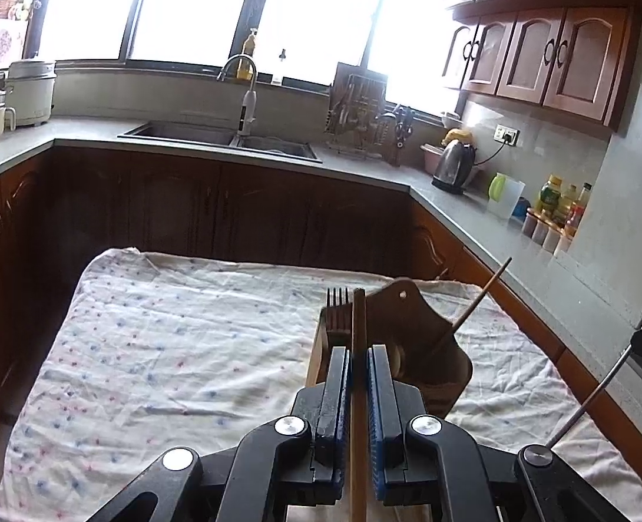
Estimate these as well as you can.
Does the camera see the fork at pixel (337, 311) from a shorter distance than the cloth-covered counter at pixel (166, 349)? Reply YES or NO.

YES.

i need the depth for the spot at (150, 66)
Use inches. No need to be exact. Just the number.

63

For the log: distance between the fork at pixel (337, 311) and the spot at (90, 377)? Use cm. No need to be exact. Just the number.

30

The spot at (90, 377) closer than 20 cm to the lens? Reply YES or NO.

NO.

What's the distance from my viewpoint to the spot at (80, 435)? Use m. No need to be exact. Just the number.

0.28

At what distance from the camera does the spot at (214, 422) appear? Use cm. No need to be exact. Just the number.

35

